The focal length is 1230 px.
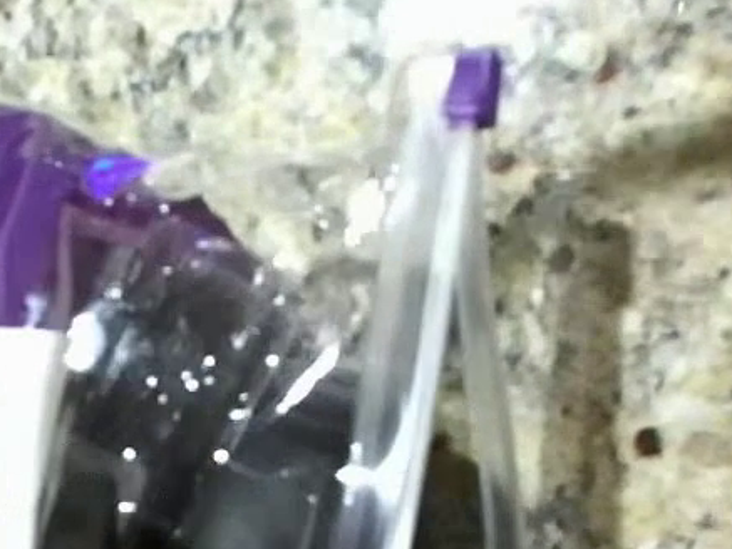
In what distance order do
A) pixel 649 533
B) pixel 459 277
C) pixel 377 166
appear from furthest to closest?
pixel 377 166 → pixel 649 533 → pixel 459 277

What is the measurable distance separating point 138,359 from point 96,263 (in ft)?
0.05

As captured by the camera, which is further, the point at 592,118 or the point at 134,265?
the point at 592,118

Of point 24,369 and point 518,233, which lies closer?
point 24,369

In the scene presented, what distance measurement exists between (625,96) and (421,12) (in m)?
0.04

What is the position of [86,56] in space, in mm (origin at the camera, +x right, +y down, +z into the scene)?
(-57, -44, 250)

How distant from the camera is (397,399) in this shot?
0.17 metres

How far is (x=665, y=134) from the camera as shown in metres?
0.21

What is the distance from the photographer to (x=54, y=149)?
0.626ft

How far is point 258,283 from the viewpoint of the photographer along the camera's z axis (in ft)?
0.62

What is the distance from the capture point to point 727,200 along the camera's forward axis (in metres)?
0.20

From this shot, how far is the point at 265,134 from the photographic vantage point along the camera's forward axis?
23.3 cm

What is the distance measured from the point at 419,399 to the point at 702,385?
5.8 centimetres

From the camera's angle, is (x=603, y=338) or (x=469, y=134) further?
(x=603, y=338)

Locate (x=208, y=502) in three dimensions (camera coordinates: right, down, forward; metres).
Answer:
(-0.022, 0.032, 0.171)

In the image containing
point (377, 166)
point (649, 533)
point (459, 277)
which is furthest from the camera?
point (377, 166)

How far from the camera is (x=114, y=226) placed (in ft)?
0.61

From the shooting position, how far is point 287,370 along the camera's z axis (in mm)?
179

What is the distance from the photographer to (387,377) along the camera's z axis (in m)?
0.17

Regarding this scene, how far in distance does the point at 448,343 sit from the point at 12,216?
2.66 inches

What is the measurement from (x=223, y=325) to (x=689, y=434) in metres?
0.08

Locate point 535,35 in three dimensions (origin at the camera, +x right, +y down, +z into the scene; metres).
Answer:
(0.028, -0.040, 0.218)

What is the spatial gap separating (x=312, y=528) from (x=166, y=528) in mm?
21
